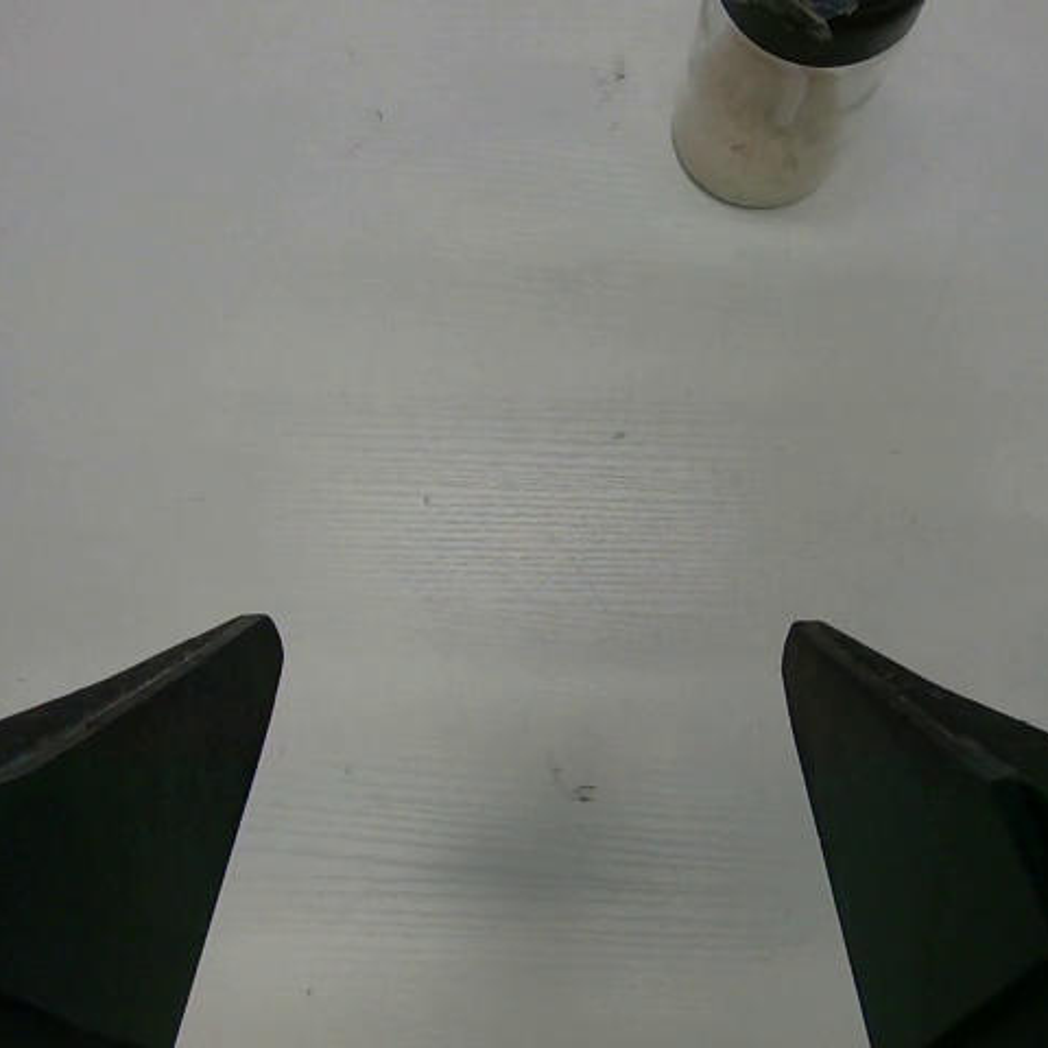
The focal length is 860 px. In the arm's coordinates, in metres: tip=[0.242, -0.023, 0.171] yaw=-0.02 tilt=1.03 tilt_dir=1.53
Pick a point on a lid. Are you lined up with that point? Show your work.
Lid: at (850, 38)
Where the gripper would land if lowered straight down: (537, 648)
Error right in the image ~ 0.085 m
Error up in the image ~ 0.163 m
Image right, in the arm's axes = (cos(yaw), sin(yaw)) = (cos(-0.02), sin(-0.02)) = (1.000, -0.020)
Image up, in the arm's axes = (-sin(yaw), cos(yaw)) = (0.020, 1.000)
Move = error right * image right + error up * image up = 0.085 * (1.000, -0.020) + 0.163 * (0.020, 1.000) = (0.088, 0.161) m
Target = tip + move = (0.242, -0.023) + (0.088, 0.161) = (0.330, 0.138) m
Distance to move = sqrt(0.088**2 + 0.161**2) = 0.183 m
Lined up (within 0.02 m)? 0.183 >= 0.02, so no
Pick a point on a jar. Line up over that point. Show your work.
Jar: at (782, 70)
Where the gripper would land if lowered straight down: (537, 648)
Error right in the image ~ 0.071 m
Error up in the image ~ 0.164 m
Image right, in the arm's axes = (cos(yaw), sin(yaw)) = (cos(-0.02), sin(-0.02)) = (1.000, -0.020)
Image up, in the arm's axes = (-sin(yaw), cos(yaw)) = (0.020, 1.000)
Move = error right * image right + error up * image up = 0.071 * (1.000, -0.020) + 0.164 * (0.020, 1.000) = (0.074, 0.163) m
Target = tip + move = (0.242, -0.023) + (0.074, 0.163) = (0.316, 0.140) m
Distance to move = sqrt(0.074**2 + 0.163**2) = 0.179 m
Lined up before moving (within 0.02 m)? 0.179 >= 0.02, so no
